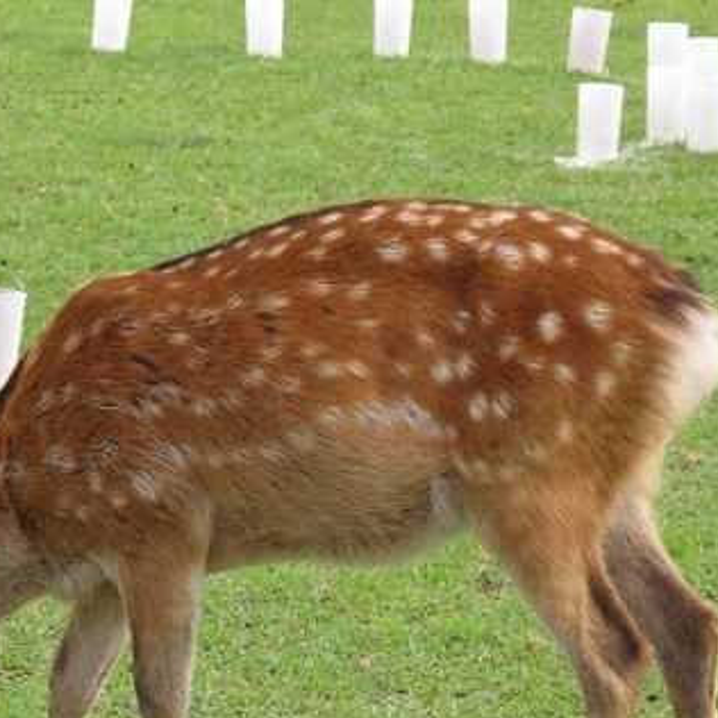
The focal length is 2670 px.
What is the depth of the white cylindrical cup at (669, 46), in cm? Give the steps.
Endpoints: (667, 22), (667, 64)
Actual size ~ 25.5 cm
Size in pixels = 64 - 22 = 42 px
Depth = focal length * actual size / size in pixels = 2670 * 25.5 / 42 = 1621.1 cm
